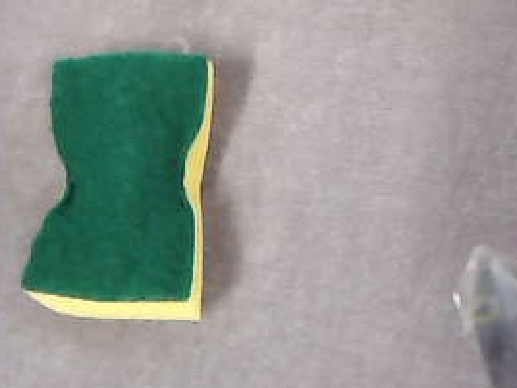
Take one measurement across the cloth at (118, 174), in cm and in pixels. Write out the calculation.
Real span ≈ 10.4 cm
Endpoints: (110, 317), (126, 53)
Apparent span = √((126 − 110)² + (317 − 53)²) = 264 px
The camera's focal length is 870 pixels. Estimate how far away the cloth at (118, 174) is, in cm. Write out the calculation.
Depth = focal length × real span ÷ apparent span = 870 × 10.4 ÷ 264 = 34.3 cm
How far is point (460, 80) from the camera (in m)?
0.347
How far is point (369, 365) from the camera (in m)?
0.316
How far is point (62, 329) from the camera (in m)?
0.354
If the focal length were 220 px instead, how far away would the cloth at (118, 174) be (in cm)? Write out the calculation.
Depth = focal length × real span ÷ apparent span = 220 × 10.4 ÷ 264 = 8.7 cm
